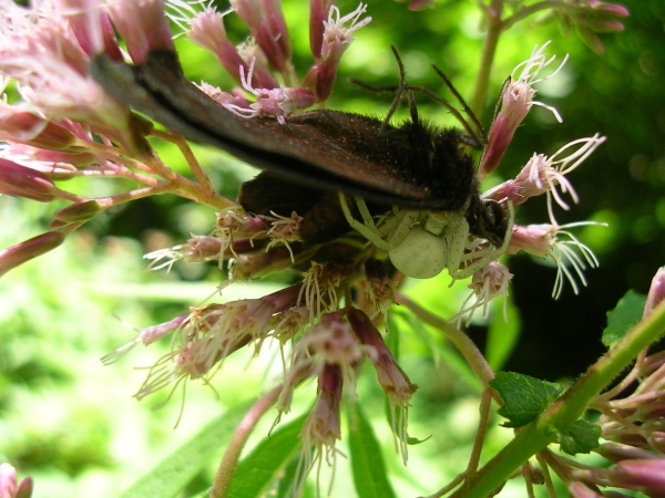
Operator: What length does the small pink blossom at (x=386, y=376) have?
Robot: 0.013 m
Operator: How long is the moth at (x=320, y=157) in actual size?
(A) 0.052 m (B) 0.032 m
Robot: B
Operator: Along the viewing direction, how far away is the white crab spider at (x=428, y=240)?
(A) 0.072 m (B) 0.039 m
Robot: A
